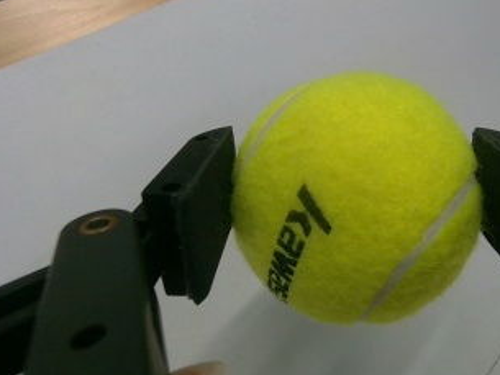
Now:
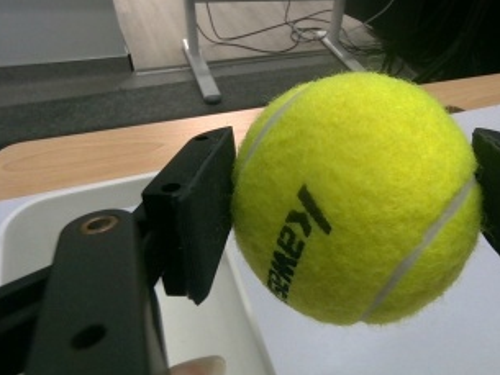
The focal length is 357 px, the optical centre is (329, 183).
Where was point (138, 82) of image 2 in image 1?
out of view
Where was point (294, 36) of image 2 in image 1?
out of view
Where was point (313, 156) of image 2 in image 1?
moved
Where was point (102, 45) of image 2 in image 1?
out of view
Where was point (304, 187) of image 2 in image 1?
moved
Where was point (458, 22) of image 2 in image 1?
out of view
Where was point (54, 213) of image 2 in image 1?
out of view
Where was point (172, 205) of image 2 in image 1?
on the gripper
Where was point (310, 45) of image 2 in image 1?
out of view
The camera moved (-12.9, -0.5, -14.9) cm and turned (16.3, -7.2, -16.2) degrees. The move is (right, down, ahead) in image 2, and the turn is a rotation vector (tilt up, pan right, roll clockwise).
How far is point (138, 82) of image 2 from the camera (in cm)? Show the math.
Same point in image 1: out of view, so can't triangulate
Depth by eye ≈ 157.8 cm
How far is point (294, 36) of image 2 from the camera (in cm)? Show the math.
Same point in image 1: out of view, so can't triangulate
Depth by eye ≈ 219.1 cm
